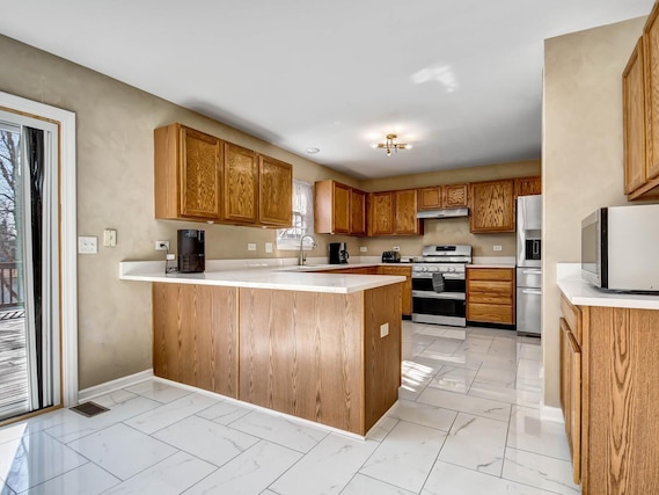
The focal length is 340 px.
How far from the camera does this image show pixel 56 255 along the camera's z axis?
95.2 inches

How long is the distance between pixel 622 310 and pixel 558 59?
1.67 meters

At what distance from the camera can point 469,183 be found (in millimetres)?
5086

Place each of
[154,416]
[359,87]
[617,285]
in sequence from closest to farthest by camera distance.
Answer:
[617,285] → [154,416] → [359,87]

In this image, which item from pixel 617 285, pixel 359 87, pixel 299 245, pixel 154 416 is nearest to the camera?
pixel 617 285

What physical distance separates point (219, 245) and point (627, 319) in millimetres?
3267

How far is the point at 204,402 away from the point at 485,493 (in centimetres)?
183

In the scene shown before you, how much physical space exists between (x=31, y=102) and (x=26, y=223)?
30.6 inches

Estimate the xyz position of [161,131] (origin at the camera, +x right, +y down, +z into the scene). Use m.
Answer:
(-1.42, -0.98, 2.95)

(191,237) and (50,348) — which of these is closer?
(50,348)

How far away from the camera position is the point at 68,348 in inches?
96.0

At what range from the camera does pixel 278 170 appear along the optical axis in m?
3.91

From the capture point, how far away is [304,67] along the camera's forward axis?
2.53 meters

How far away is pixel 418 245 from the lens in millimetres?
5816

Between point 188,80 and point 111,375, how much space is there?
235 cm

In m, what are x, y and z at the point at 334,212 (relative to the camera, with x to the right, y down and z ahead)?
(0.08, -0.51, 4.99)

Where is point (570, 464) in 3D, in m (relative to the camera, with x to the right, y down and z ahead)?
(1.17, 1.05, 1.60)

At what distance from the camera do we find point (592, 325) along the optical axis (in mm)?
1265

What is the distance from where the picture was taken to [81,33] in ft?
7.03

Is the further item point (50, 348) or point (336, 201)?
point (336, 201)

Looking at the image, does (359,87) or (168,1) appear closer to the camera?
(168,1)

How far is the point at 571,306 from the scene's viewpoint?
1574 mm

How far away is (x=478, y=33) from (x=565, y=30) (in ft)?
1.70
